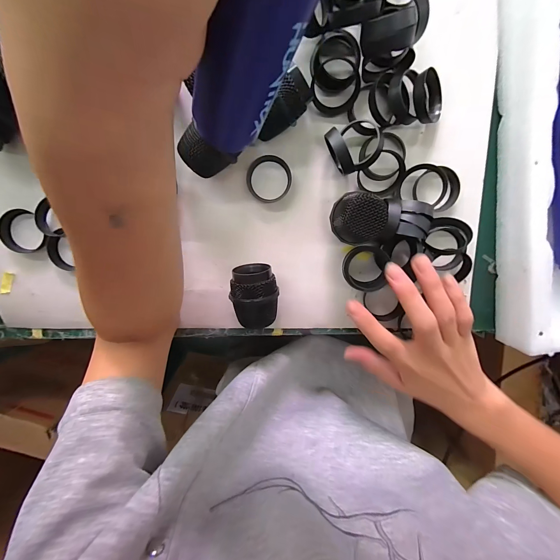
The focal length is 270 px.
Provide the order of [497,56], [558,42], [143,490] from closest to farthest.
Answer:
[143,490] → [558,42] → [497,56]

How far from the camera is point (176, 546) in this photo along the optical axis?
0.197 m

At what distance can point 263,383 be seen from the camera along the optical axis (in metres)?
0.291

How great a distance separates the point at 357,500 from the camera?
0.266 metres

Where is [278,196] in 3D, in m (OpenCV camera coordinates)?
(-0.001, -0.087, 0.284)

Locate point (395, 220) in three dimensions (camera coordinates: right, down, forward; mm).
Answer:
(104, -53, 246)

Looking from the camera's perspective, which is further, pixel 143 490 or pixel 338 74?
pixel 338 74

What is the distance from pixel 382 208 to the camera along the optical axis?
0.231 metres

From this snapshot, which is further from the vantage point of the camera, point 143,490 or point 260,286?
point 260,286

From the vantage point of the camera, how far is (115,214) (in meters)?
0.105

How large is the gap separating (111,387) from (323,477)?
228mm

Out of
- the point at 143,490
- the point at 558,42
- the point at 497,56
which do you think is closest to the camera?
the point at 143,490

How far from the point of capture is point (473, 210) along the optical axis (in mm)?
282

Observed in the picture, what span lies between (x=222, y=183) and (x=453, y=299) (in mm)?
242

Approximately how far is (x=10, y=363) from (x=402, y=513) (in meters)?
0.944

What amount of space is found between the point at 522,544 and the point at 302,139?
417 mm

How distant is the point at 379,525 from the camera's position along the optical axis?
0.801ft

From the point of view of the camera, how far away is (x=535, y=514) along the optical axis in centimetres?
26.4

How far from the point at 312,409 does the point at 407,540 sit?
0.467 ft

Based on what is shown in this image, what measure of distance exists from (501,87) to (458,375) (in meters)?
0.275

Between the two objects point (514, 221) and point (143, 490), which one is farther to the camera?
point (514, 221)

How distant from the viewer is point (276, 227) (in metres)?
0.288

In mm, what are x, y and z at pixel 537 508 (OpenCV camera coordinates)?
(253, 225, 270)
